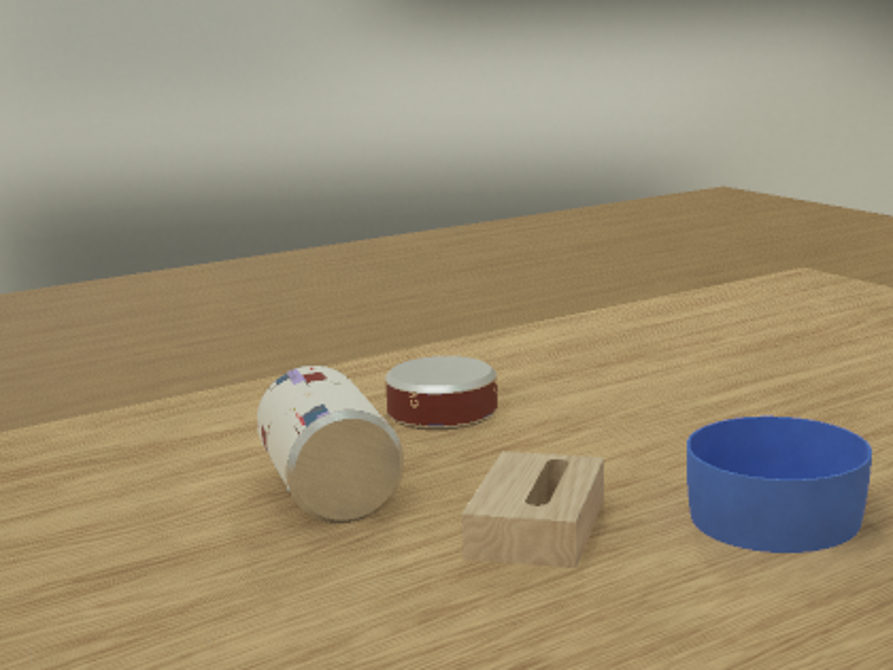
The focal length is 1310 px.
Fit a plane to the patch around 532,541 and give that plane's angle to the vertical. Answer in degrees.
about 0°
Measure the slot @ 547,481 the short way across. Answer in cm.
about 1.5 cm
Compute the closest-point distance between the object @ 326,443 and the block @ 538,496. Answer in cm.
about 5.2 cm
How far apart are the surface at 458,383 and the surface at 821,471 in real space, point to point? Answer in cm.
about 27.8 cm
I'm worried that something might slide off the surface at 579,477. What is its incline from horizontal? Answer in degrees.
about 0°
